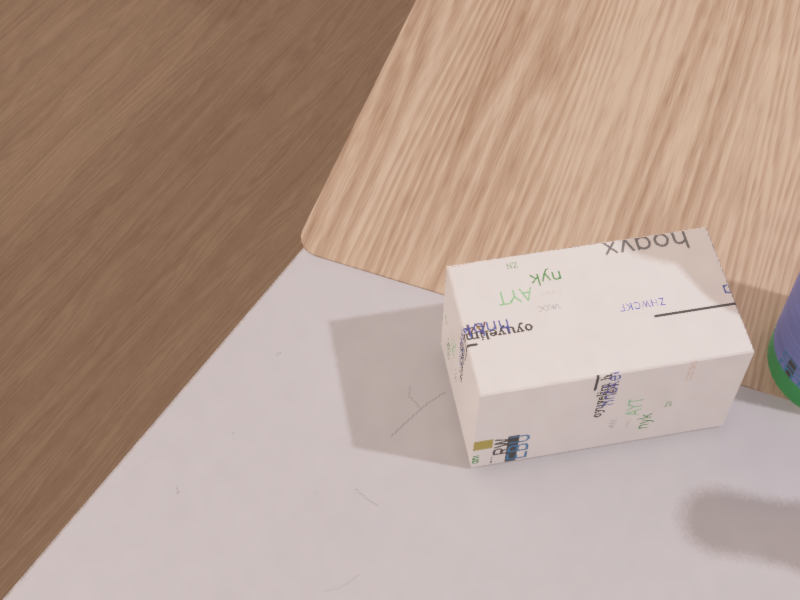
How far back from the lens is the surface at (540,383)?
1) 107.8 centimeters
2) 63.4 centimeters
2)
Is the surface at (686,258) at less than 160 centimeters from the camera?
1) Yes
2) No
1)
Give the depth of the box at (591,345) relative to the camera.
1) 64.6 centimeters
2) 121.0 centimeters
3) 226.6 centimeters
1)
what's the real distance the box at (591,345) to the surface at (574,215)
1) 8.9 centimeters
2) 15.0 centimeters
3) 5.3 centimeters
2)
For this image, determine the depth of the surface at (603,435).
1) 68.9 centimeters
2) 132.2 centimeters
1)
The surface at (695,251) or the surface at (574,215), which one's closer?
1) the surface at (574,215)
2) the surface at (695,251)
2)
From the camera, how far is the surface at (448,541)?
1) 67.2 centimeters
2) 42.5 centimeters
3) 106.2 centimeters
1)
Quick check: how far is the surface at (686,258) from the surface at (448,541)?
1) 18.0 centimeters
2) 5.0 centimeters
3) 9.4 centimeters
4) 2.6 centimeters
1)
